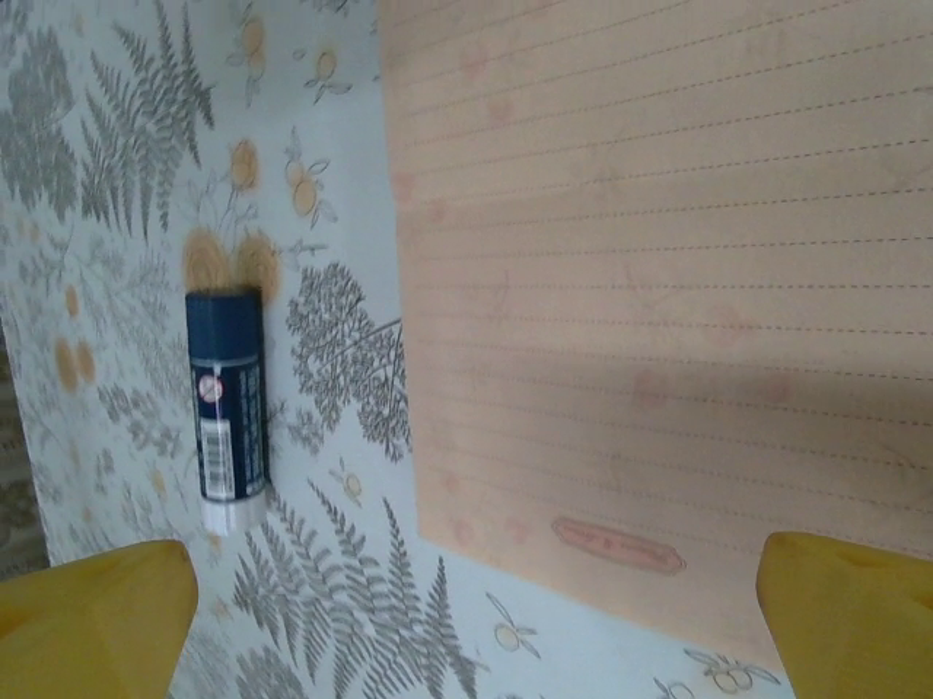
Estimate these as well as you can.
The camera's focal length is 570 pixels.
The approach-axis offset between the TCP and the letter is 4.6 centimeters.
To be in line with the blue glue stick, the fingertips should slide 9.1 centimeters left.
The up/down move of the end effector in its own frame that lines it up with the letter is 3.1 centimeters up.
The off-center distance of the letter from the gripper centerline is 4.2 centimeters right.
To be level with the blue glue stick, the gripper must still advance 11.7 centimeters.
